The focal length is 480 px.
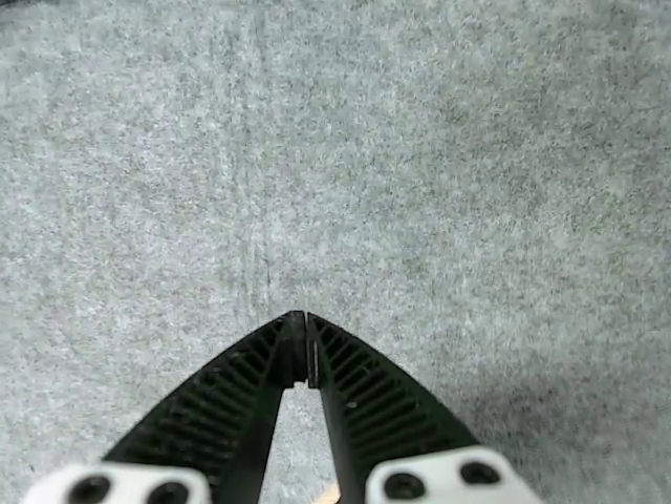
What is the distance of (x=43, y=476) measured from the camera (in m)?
0.267

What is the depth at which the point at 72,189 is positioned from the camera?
0.223 meters

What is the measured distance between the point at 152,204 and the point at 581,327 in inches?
7.95

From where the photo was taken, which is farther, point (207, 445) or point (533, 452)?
point (533, 452)

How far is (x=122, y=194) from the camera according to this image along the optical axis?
0.221m

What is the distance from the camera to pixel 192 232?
0.222 m

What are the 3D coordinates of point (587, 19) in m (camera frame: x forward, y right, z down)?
(0.186, 0.103, -0.088)

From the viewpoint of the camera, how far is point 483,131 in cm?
19.9

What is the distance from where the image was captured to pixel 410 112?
20.0cm

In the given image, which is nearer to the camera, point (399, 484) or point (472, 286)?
point (399, 484)

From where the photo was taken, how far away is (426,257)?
0.213m

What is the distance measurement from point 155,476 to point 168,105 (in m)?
0.172

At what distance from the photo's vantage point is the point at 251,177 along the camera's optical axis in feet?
0.698

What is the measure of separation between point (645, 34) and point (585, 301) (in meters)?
0.111

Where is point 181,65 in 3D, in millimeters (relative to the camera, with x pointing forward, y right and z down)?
(204, -60, -77)

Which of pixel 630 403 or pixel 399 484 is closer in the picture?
pixel 399 484

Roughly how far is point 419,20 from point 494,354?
0.487ft

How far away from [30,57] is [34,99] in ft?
0.058

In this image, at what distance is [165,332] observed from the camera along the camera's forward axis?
9.27 inches

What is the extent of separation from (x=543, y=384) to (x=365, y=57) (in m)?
0.167

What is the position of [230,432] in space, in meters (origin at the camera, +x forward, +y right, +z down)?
(0.087, -0.017, 0.034)
